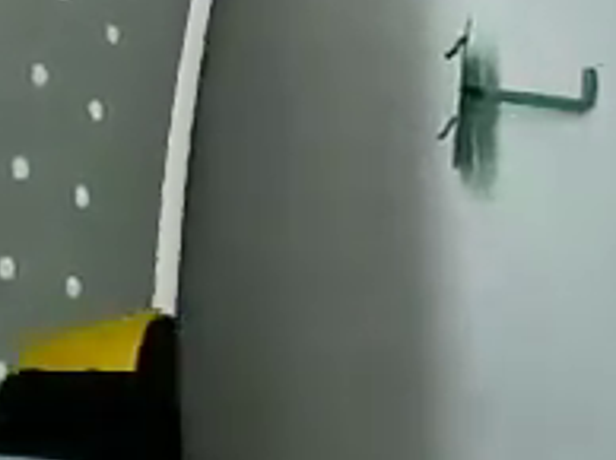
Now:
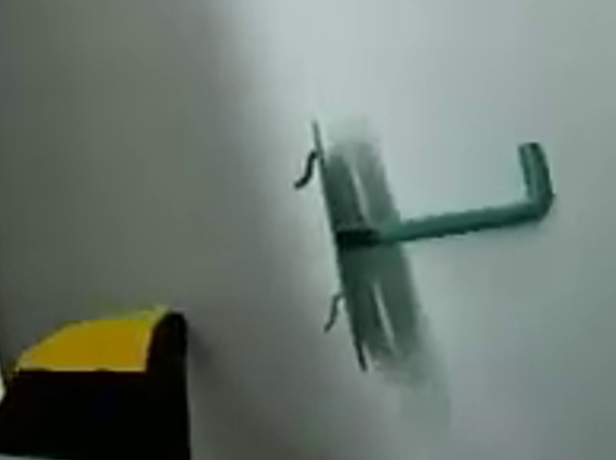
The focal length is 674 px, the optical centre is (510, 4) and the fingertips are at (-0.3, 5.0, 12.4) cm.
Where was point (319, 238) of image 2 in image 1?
[452, 85]
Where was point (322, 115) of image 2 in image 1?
[474, 18]
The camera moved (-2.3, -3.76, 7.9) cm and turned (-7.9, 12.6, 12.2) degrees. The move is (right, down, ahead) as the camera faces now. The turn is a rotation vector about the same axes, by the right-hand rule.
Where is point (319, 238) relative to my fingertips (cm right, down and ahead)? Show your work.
In image 1: (452, 85)
Lens distortion: too large to triangulate
Depth: about 12.2 cm
Right of the camera: about -3.7 cm
Down from the camera: about 4.6 cm
From the fingertips = (right, down, depth) - fingertips = (-3.7, 4.6, 12.2) - (-0.3, 5.0, 12.4) = (-3.4, -0.4, -0.2) cm
Between the fingers? maybe
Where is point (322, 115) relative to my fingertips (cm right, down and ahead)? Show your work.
In image 1: (474, 18)
Lens distortion: small
With the camera's turn undone = (474, 18) rotated by (7.9, -12.6, -12.2) degrees = (315, -52)
Shift in y = -52 - 115 = -167 px
Pixels from centre = -52 - 4 = -56 px
Depth = (focal length * move down - pixels from centre * move ahead) / shift = (674 * (-3.76) - (-56) * 7.9) / (-167) = (-2534.24 - (-442.4)) / (-167) = -2091.84 / (-167) = 12.5 cm
Right of the camera = (x - centre x) * depth / focal length = (322 - 510) * 12.5 / 674 = -3.5 cm
Down from the camera = (y - centre y) * depth / focal length = (115 - 4) * 12.5 / 674 = 2.1 cm
From the fingertips = (right, down, depth) - fingertips = (-3.5, 2.1, 12.5) - (-0.3, 5.0, 12.4) = (-3.2, -2.9, 0.1) cm
Between the fingers? no
